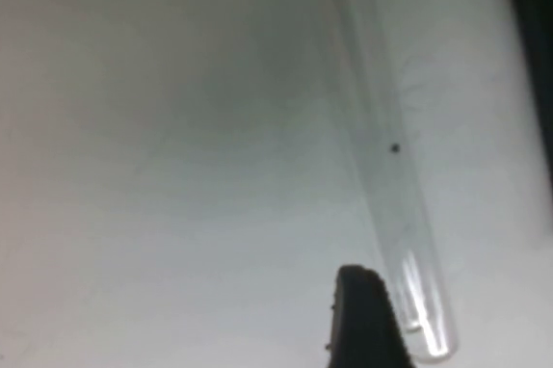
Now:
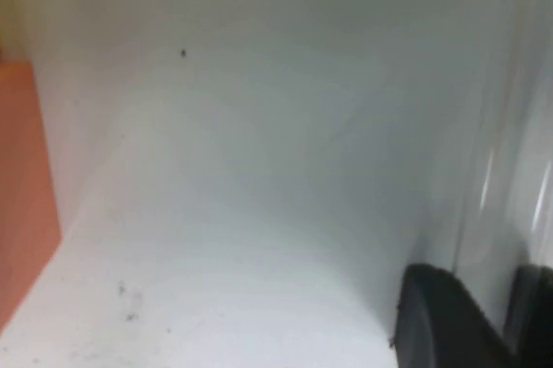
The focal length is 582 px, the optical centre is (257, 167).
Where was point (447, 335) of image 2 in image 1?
on the gripper
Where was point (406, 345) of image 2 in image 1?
on the gripper
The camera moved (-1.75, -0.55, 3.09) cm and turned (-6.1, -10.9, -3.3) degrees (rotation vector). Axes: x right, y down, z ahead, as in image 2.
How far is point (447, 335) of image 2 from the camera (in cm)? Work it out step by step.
Same point in image 1: it moves with the camera, so can't triangulate
Depth ≈ 8.3 cm
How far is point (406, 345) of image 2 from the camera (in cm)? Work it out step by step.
Same point in image 1: it moves with the camera, so can't triangulate
Depth ≈ 11.0 cm
